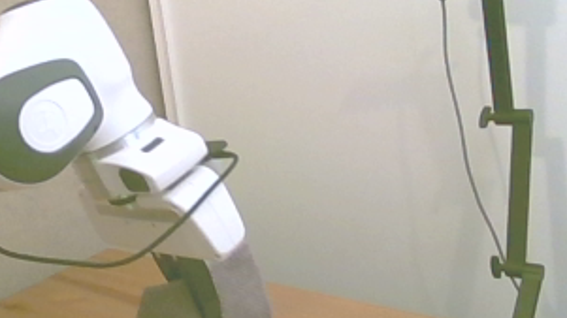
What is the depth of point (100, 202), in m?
0.739
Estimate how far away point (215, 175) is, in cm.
62.9
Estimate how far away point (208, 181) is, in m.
0.624
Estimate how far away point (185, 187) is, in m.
0.615
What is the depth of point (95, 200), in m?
0.742
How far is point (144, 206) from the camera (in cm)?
67.9
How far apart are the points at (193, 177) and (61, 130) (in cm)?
11.8
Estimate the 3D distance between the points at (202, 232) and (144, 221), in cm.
9.0
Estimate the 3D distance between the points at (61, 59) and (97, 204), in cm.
20.2
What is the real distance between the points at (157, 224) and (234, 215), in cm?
8.2
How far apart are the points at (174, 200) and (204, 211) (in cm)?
2.7
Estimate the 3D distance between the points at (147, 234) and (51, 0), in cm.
23.1
